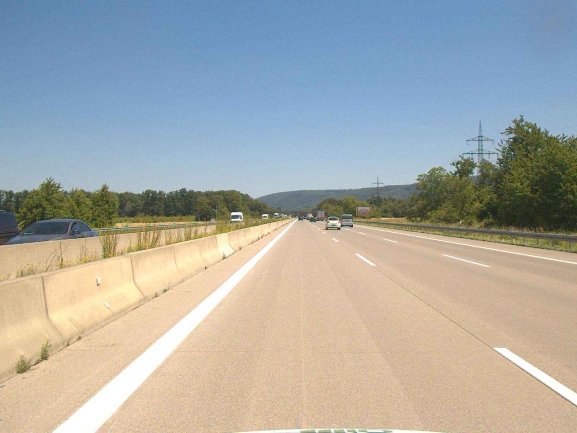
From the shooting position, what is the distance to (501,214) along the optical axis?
5751 cm

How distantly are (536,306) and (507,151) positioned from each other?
57469mm

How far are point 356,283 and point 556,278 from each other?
5.45 meters

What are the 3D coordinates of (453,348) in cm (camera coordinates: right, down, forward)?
(192, 147, 673)

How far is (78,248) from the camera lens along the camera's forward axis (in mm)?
13800

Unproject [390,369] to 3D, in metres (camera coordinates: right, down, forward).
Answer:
(1.02, 1.46, 5.79)

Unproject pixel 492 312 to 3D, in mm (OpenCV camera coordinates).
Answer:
(3316, 1480, 9313)

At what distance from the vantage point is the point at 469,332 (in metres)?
7.71

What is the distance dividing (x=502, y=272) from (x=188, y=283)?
8.82 meters

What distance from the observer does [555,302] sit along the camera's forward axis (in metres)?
10.5

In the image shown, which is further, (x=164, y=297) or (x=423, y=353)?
(x=164, y=297)

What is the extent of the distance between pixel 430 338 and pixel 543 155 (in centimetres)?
5224

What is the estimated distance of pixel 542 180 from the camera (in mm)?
54317

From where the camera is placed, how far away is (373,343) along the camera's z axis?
7.01 m

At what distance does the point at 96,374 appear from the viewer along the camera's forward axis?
5.78 m

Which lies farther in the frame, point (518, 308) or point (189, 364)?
point (518, 308)

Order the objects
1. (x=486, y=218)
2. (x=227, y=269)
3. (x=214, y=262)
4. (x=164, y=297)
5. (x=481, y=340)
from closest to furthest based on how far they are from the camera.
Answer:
(x=481, y=340)
(x=164, y=297)
(x=227, y=269)
(x=214, y=262)
(x=486, y=218)

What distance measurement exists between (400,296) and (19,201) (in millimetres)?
58597

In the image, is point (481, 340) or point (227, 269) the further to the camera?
point (227, 269)

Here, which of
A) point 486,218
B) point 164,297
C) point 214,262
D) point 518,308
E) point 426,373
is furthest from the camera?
point 486,218

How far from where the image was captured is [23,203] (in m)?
62.7

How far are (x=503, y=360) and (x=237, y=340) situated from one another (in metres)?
3.11

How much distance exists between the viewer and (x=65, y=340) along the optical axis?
6.84 metres
